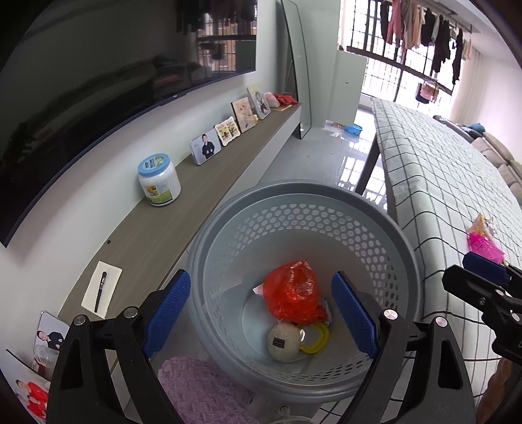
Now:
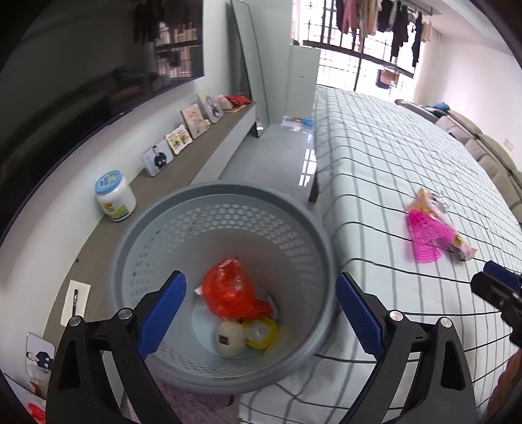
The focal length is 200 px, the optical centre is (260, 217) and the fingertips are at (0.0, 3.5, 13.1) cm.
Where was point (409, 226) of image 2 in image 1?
[470, 247]
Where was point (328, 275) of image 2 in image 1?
[416, 285]
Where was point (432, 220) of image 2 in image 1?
[487, 243]
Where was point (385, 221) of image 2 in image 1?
[455, 240]
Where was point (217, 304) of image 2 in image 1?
[279, 306]
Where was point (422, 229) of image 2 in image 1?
[481, 250]
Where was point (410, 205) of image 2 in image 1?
[471, 228]
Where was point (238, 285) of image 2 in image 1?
[309, 288]
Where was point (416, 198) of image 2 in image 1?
[474, 221]
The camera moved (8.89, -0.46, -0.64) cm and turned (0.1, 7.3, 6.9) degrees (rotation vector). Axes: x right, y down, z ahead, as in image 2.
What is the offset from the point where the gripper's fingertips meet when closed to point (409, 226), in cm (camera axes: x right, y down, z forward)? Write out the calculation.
Match in image 1: (470, 247)
Lens distortion: too large to triangulate
Depth by eye ~ 20.5 cm
Right of the camera ~ 19.2 cm
Down from the camera ~ 1.2 cm
From the fingertips = (right, down, depth) - fingertips = (19.2, 1.2, 20.5) - (0.0, 3.5, 13.1) = (19.2, -2.3, 7.4) cm
Between the fingers? no
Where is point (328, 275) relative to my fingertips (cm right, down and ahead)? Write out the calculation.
Match in image 1: (416, 285)
Lens distortion: too large to triangulate
Depth by eye ~ 19.1 cm
Right of the camera ~ 7.0 cm
Down from the camera ~ 5.9 cm
From the fingertips = (right, down, depth) - fingertips = (7.0, 5.9, 19.1) - (0.0, 3.5, 13.1) = (7.0, 2.4, 6.0) cm
Between the fingers? no
